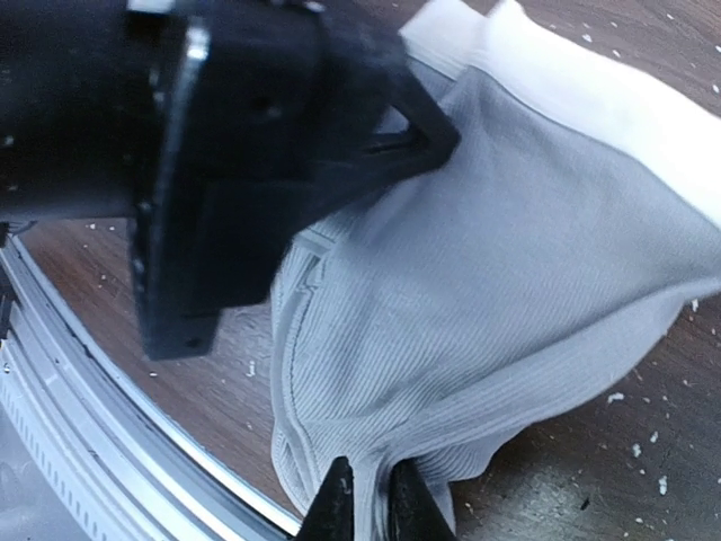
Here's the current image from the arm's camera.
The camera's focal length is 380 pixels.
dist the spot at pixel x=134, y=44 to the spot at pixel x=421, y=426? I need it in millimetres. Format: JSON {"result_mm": 126}
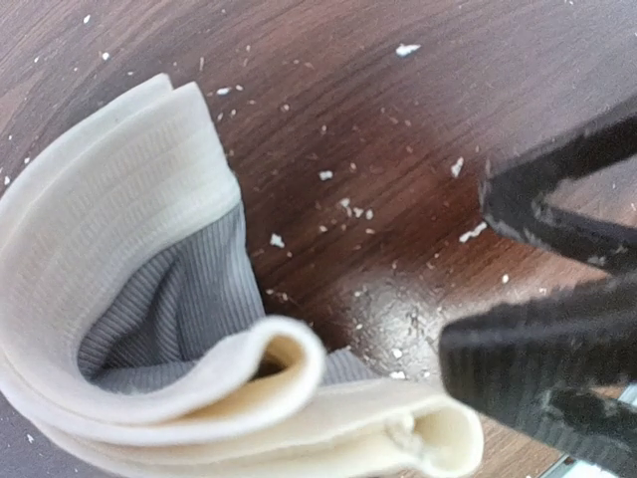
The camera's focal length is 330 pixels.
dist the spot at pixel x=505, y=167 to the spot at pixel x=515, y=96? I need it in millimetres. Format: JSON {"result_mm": 57}
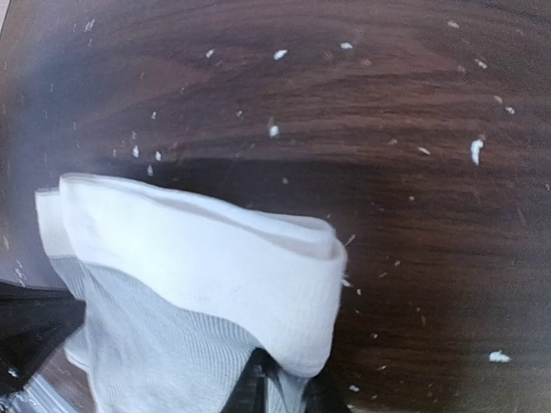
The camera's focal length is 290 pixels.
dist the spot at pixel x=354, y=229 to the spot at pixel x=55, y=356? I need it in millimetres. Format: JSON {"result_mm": 274}
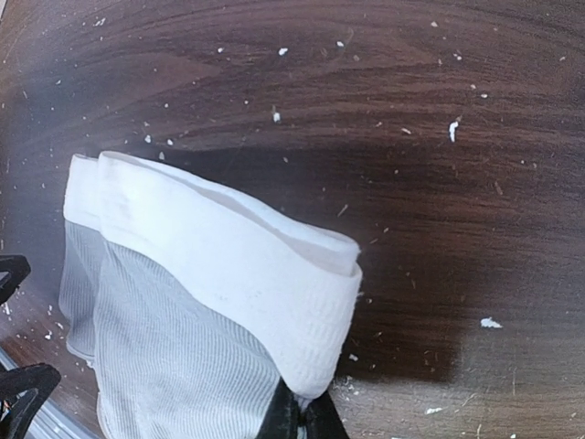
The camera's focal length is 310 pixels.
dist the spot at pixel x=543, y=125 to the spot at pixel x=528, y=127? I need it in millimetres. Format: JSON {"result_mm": 6}
